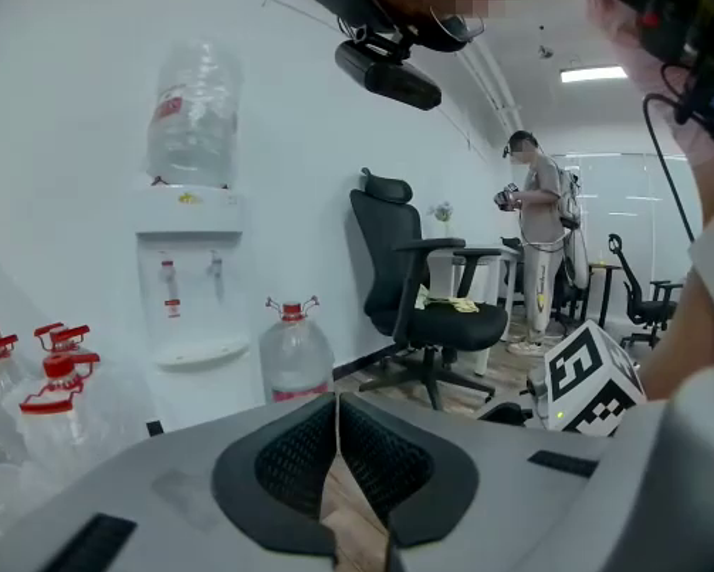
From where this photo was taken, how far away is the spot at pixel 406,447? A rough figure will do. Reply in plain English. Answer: In camera coordinates, the spot at pixel 406,447 has a depth of 6 cm.
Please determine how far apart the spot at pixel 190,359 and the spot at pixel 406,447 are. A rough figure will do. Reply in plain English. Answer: The spot at pixel 190,359 and the spot at pixel 406,447 sit about 51 cm from each other.
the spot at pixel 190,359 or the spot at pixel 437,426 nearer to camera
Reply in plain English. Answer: Of the spot at pixel 190,359 and the spot at pixel 437,426, the shallower in depth is the spot at pixel 437,426.
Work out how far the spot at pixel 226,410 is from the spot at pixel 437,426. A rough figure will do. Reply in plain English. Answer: The distance of the spot at pixel 226,410 from the spot at pixel 437,426 is about 61 cm.
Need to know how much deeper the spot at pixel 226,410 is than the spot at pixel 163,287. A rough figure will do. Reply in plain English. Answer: Compared with the spot at pixel 163,287, the spot at pixel 226,410 is farther from the lens by 10 cm.
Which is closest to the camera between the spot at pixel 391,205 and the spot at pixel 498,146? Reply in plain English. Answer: Of the two, the spot at pixel 391,205 and the spot at pixel 498,146, the one nearest the camera is the spot at pixel 391,205.
